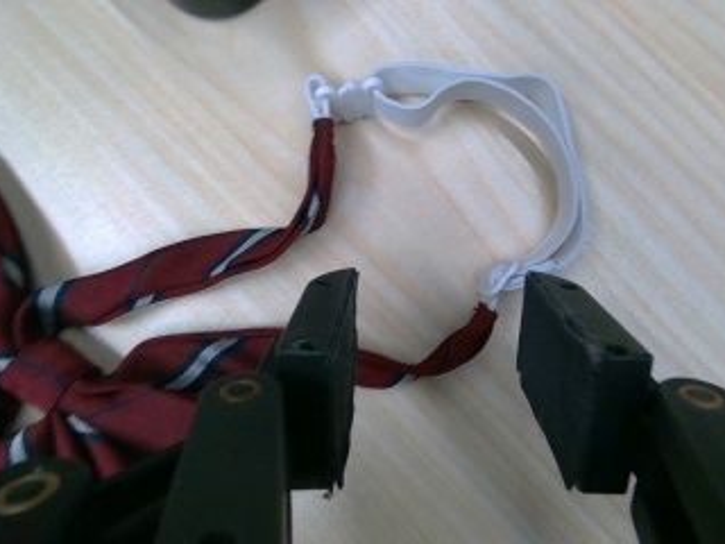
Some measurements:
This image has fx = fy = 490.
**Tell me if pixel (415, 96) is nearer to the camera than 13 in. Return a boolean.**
true

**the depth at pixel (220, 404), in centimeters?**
That's 6.7 cm.

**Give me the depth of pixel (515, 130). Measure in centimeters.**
It's roughly 13.6 cm from the lens.

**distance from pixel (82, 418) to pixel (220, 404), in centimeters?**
Roughly 7.9 cm.

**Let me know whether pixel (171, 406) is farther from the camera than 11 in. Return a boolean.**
false

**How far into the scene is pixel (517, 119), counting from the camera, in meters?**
Around 0.135 m.

